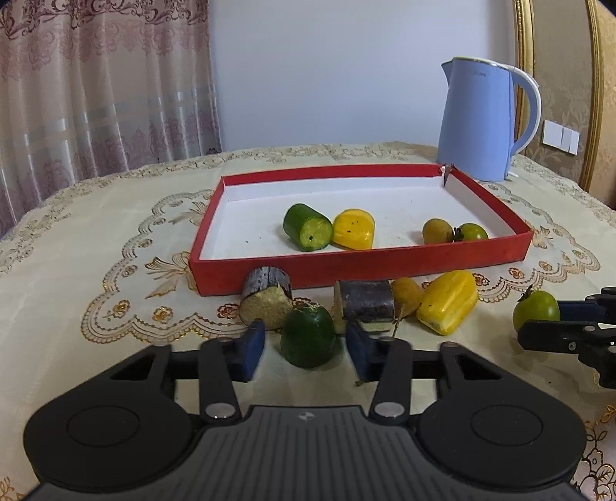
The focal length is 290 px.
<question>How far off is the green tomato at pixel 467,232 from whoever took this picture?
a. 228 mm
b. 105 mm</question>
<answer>a.</answer>
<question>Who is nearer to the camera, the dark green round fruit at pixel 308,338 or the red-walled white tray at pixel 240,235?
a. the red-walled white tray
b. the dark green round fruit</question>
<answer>b.</answer>
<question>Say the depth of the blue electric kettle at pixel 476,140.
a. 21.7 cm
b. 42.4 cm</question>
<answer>b.</answer>
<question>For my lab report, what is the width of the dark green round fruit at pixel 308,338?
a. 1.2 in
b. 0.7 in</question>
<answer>a.</answer>
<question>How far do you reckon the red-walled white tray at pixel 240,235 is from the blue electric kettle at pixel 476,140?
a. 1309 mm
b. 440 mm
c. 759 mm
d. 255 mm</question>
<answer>b.</answer>
